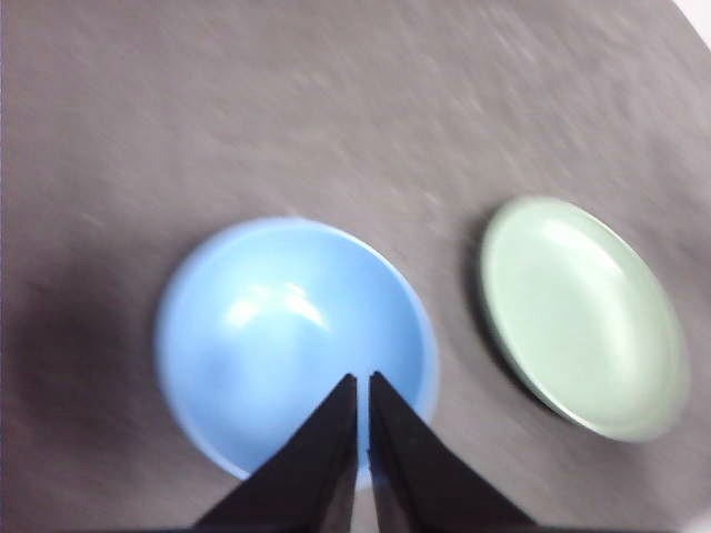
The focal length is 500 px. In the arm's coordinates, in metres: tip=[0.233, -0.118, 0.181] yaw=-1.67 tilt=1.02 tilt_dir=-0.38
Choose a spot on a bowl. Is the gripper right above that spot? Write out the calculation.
Bowl: at (291, 338)
Spot straight below the gripper: (229, 502)
Gap right in the image ~ 0.021 m
Gap up in the image ~ 0.088 m
Image right, in the arm's axes = (cos(yaw), sin(yaw)) = (cos(-1.67), sin(-1.67)) = (-0.099, -0.995)
Image up, in the arm's axes = (-sin(yaw), cos(yaw)) = (0.995, -0.099)
Move = gap right * image right + gap up * image up = 0.021 * (-0.099, -0.995) + 0.088 * (0.995, -0.099) = (0.085, -0.030) m
New position = tip + move = (0.233, -0.118) + (0.085, -0.030) = (0.318, -0.148) m
Distance to move = sqrt(0.085**2 + (-0.030)**2) = 0.090 m
Lined up (within 0.02 m)? 0.090 >= 0.02, so no
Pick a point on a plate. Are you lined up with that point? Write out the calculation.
Plate: at (579, 314)
Spot straight below the gripper: (229, 502)
Gap right in the image ~ 0.266 m
Gap up in the image ~ 0.159 m
Image right, in the arm's axes = (cos(yaw), sin(yaw)) = (cos(-1.67), sin(-1.67)) = (-0.099, -0.995)
Image up, in the arm's axes = (-sin(yaw), cos(yaw)) = (0.995, -0.099)
Move = gap right * image right + gap up * image up = 0.266 * (-0.099, -0.995) + 0.159 * (0.995, -0.099) = (0.132, -0.280) m
New position = tip + move = (0.233, -0.118) + (0.132, -0.280) = (0.365, -0.398) m
Distance to move = sqrt(0.132**2 + (-0.280)**2) = 0.310 m
Lined up (within 0.02 m)? 0.310 >= 0.02, so no
